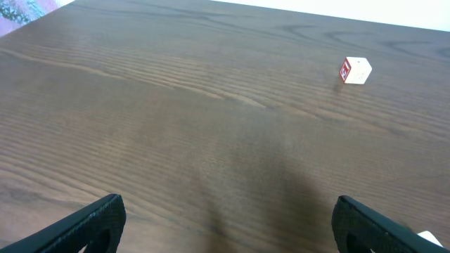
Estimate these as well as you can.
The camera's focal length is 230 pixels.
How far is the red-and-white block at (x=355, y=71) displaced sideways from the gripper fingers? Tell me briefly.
About 7.5 inches to the right.
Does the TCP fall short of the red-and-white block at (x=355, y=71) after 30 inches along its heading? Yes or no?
No.
